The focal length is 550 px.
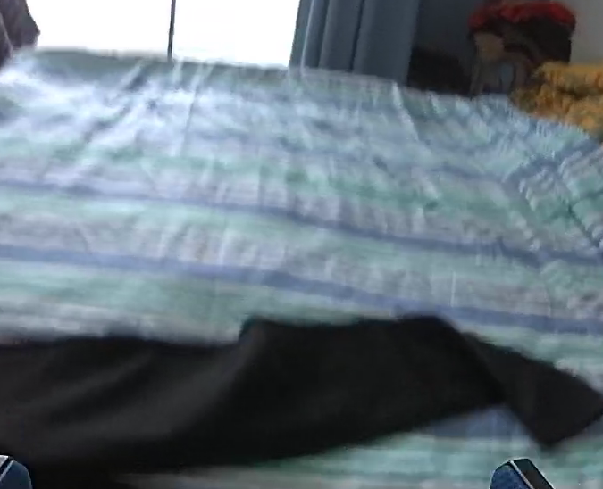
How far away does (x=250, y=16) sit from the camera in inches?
105.78

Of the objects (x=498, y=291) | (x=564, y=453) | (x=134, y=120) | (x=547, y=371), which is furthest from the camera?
(x=134, y=120)

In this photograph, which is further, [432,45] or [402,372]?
[432,45]

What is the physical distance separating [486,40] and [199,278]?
217.8cm

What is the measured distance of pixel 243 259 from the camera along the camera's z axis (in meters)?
0.741

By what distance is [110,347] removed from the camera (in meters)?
0.536

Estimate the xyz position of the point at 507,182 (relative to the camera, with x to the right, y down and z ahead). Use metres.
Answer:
(0.477, -0.150, 1.213)

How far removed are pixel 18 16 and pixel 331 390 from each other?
10.861 feet

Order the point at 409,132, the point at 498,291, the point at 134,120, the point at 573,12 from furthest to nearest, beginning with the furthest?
1. the point at 573,12
2. the point at 409,132
3. the point at 134,120
4. the point at 498,291

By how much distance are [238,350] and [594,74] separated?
1403 mm

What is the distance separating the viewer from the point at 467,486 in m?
0.468

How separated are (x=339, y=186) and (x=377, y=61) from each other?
4.930 ft

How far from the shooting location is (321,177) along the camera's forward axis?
1.052 metres

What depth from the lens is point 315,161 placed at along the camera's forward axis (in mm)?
1117

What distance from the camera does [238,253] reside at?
2.472 ft

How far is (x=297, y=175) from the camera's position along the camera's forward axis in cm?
104.0

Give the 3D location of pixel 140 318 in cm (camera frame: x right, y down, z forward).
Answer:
(-18.0, 8.1, 59.7)

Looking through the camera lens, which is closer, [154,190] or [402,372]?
[402,372]

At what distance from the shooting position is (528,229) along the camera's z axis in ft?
3.325

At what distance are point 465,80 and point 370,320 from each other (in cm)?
213.9

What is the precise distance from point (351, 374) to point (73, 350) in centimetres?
29.4

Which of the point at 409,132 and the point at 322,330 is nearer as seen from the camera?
the point at 322,330

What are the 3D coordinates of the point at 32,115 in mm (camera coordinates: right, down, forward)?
(-590, -302, 1106)
